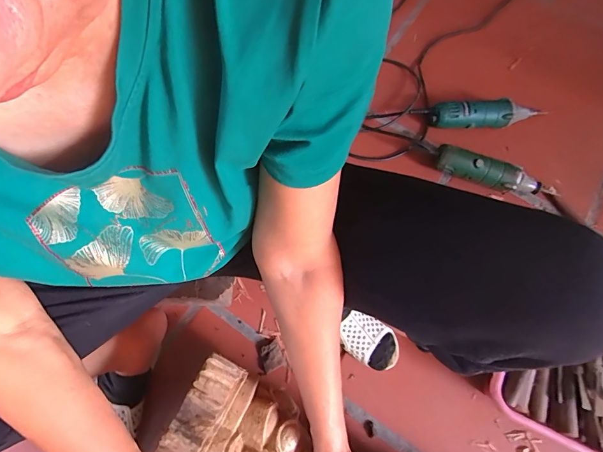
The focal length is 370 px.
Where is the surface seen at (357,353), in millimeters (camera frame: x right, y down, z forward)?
(87, 207, 606)

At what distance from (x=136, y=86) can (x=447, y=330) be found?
0.939 feet

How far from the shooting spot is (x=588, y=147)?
2.733 ft

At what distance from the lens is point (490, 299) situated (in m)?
0.30

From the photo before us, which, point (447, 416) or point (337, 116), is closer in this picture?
point (337, 116)

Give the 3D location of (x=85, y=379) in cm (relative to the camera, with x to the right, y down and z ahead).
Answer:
(-19.9, 14.1, 31.4)

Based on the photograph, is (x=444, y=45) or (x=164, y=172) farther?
(x=444, y=45)

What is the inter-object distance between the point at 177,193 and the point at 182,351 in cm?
43.7

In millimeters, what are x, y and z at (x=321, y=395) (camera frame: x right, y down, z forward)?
(18, 176, 382)

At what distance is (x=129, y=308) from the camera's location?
0.42m

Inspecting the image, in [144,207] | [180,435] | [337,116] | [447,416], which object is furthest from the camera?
[447,416]

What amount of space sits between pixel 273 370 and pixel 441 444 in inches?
11.18

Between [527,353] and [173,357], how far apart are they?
0.52m

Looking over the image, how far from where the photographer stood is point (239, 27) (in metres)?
0.17

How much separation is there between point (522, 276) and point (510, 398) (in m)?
0.37

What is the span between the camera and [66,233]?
0.23 meters

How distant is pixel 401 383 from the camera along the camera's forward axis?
61.8cm

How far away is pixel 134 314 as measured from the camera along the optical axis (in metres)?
0.43

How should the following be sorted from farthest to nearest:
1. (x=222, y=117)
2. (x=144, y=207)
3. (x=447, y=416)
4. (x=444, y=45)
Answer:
(x=444, y=45) > (x=447, y=416) > (x=144, y=207) > (x=222, y=117)

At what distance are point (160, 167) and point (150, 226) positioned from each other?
7.4 cm

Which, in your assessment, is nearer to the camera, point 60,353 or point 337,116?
point 337,116

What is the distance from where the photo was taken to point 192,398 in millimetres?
395

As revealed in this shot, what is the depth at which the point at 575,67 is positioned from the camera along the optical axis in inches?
34.94
